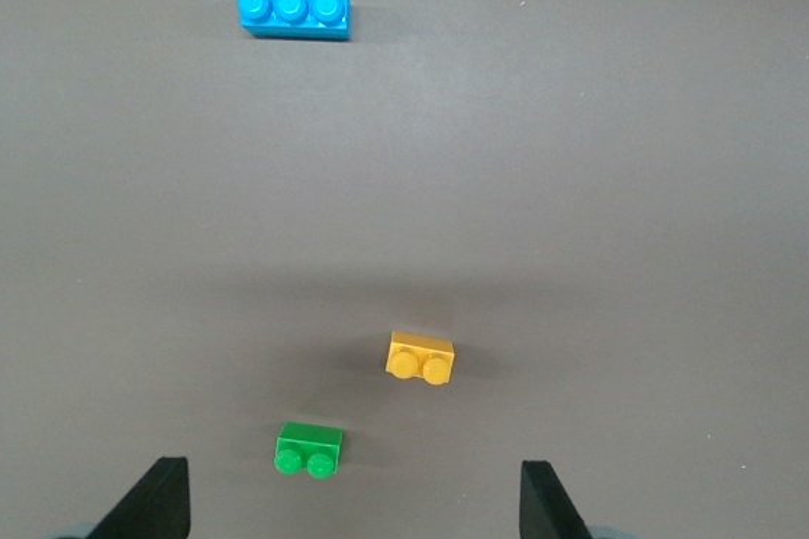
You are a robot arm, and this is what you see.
Length of the yellow block (longest side)? A rough figure will do. Spell it out.
six centimetres

What's the depth to the yellow block? A rough figure will do. Spell it out.
fifty-four centimetres

The yellow block width? A rough figure will do. Spell it out.
four centimetres

What does the green two-stud brick at (309, 448) measure across? A rough figure will do. Spell it out.
six centimetres

